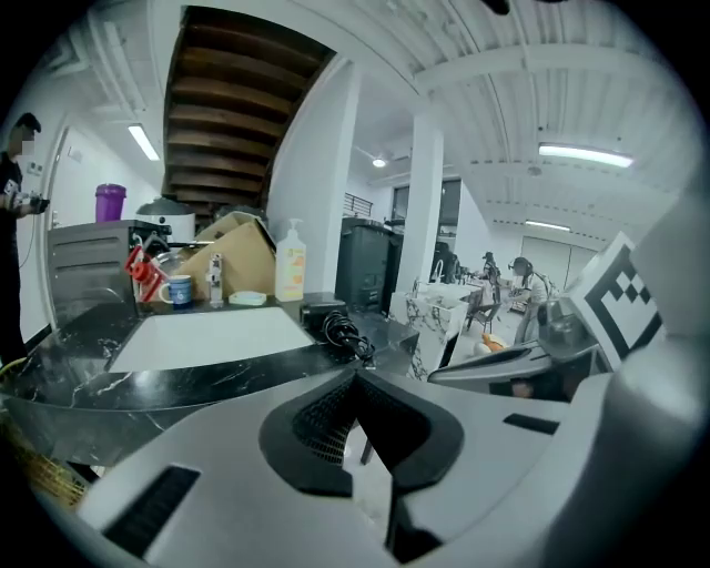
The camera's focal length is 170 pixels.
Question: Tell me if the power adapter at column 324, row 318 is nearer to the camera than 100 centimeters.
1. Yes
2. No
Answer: 1. Yes

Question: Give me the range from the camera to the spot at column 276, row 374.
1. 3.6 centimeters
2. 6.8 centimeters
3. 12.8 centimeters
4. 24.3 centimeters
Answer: 4. 24.3 centimeters

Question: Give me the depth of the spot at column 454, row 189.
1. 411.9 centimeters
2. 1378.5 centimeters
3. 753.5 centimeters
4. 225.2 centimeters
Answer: 1. 411.9 centimeters

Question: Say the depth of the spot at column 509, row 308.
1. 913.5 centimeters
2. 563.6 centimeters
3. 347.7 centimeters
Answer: 3. 347.7 centimeters

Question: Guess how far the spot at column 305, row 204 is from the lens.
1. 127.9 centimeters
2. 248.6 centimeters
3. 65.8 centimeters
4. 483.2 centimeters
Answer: 1. 127.9 centimeters

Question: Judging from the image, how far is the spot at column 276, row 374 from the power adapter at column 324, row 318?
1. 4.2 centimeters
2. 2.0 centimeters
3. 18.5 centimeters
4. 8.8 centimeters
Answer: 3. 18.5 centimeters

